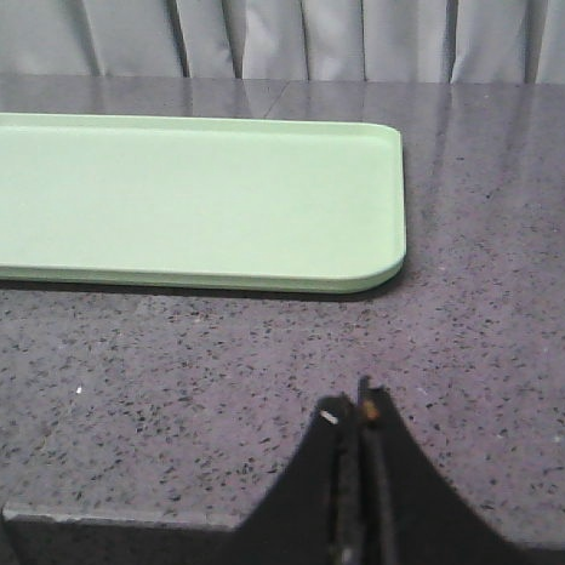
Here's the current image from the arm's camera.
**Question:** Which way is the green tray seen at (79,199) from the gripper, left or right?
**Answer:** left

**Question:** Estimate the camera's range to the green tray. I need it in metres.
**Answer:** 0.385

